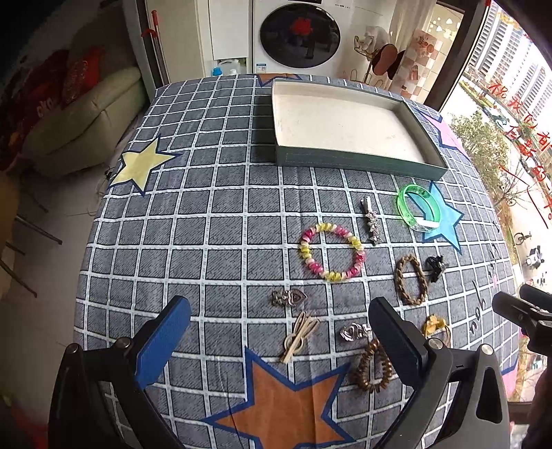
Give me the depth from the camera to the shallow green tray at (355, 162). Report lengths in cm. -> 27 centimetres
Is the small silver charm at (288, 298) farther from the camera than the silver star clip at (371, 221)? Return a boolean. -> false
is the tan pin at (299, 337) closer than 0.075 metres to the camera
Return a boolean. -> false
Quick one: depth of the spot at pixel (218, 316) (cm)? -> 19 centimetres
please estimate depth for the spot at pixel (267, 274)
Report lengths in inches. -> 8 inches
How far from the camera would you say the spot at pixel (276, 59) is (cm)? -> 103 centimetres
